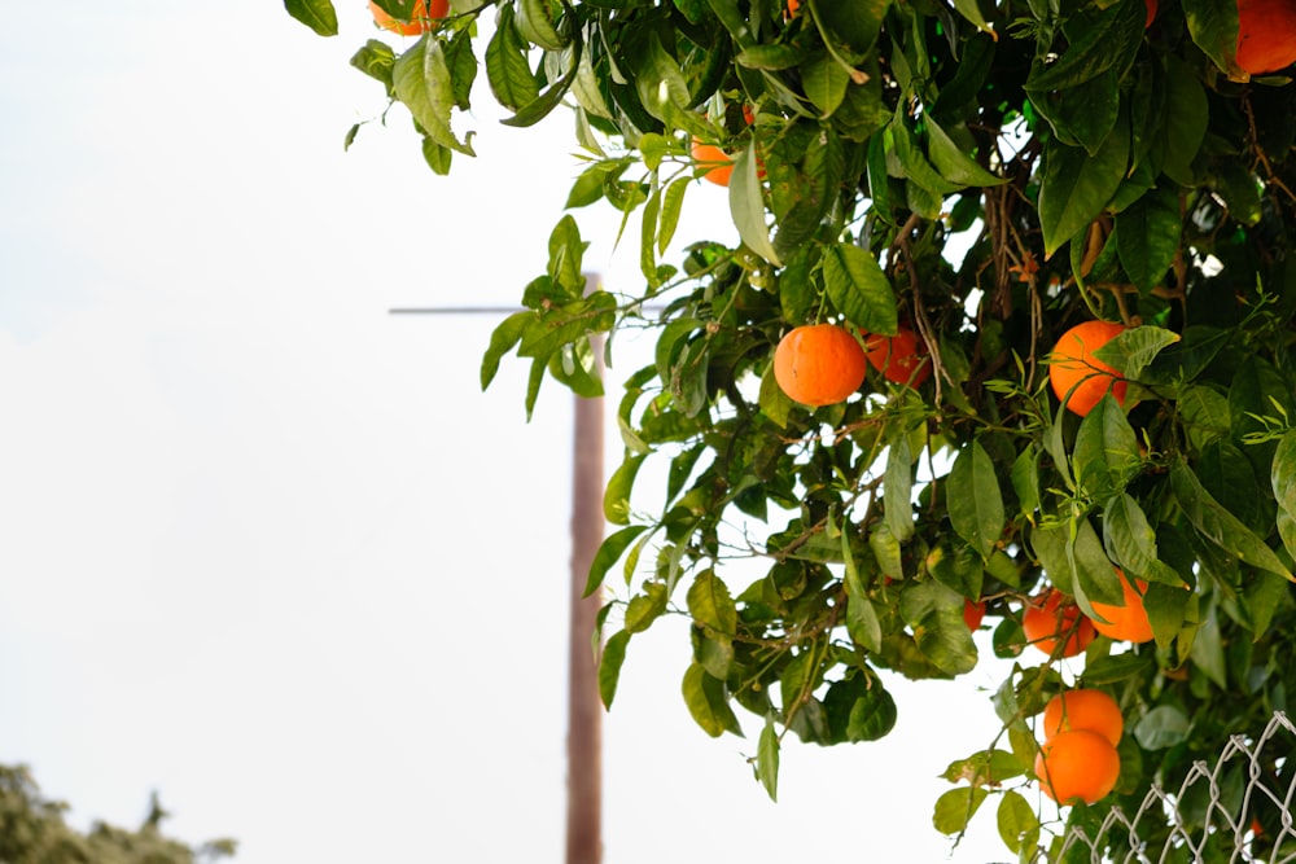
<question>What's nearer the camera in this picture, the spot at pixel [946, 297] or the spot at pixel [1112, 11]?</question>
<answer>The spot at pixel [1112, 11].</answer>
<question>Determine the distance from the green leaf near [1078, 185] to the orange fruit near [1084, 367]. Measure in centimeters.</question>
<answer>17 cm.</answer>
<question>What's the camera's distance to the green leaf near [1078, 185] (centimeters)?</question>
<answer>136 cm.</answer>
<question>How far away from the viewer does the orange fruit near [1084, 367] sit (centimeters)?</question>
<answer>147 cm.</answer>
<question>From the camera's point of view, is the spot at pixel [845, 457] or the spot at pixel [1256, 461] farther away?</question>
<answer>The spot at pixel [845, 457].</answer>
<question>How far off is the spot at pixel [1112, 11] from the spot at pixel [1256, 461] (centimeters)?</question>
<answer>35 cm.</answer>
